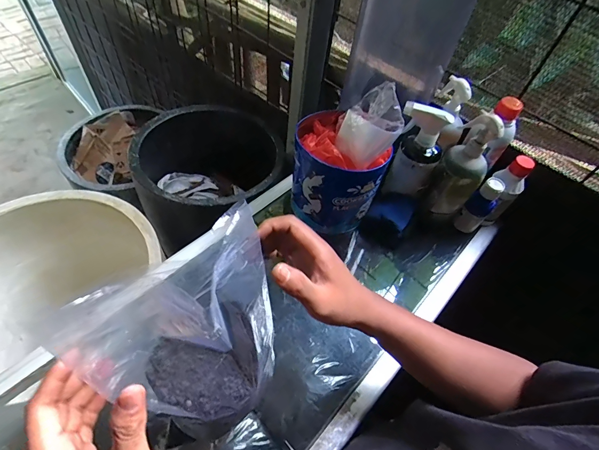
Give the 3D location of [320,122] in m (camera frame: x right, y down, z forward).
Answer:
(0.035, -0.175, 0.576)

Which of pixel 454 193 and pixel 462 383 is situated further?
pixel 454 193

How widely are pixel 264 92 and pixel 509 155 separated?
0.75m

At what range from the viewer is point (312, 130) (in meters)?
0.58

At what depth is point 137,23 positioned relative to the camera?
1315 millimetres

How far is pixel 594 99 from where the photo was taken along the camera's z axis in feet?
1.59

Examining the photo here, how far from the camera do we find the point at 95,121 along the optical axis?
54.05 inches

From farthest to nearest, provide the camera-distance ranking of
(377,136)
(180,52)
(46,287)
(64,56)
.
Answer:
(64,56), (180,52), (46,287), (377,136)

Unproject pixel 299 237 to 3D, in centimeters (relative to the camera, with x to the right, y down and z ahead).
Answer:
(0.0, 1.2, 33.7)

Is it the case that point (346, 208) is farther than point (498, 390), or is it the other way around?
point (346, 208)

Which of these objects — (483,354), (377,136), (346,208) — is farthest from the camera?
(346,208)

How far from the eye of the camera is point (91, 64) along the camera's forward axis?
180.8 cm

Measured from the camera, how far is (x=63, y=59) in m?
2.28

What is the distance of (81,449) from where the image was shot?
0.914ft

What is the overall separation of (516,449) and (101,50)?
214.2cm

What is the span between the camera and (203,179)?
1.21 meters

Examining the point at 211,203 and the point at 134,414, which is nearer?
the point at 134,414

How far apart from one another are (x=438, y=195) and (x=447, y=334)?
0.28m

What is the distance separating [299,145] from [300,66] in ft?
1.09

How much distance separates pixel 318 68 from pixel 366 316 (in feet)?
2.10

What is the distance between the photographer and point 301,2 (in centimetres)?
65.3

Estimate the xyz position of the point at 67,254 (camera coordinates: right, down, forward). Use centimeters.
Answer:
(-70.6, 8.9, 102.6)

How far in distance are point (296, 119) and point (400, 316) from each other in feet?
2.01
